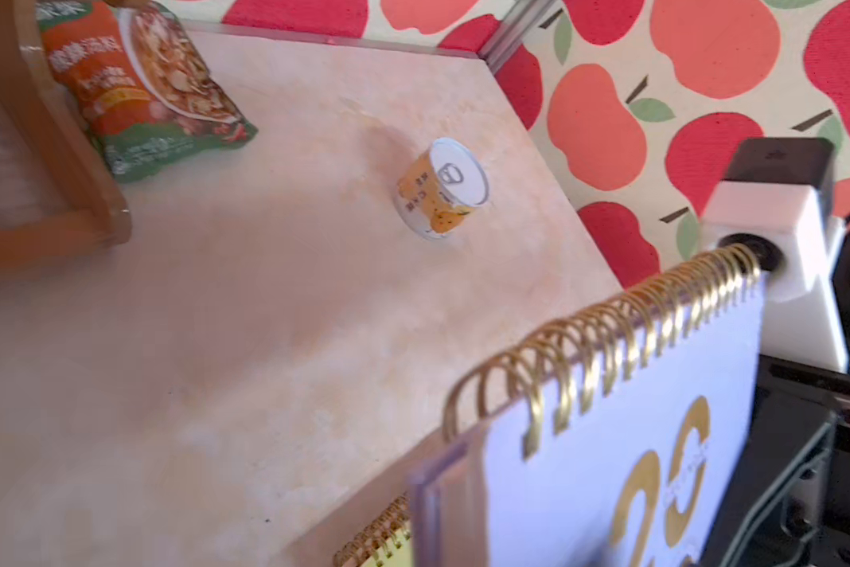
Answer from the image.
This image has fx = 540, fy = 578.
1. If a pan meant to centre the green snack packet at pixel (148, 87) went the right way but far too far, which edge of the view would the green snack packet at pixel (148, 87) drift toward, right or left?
right
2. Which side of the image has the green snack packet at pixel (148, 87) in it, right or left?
left
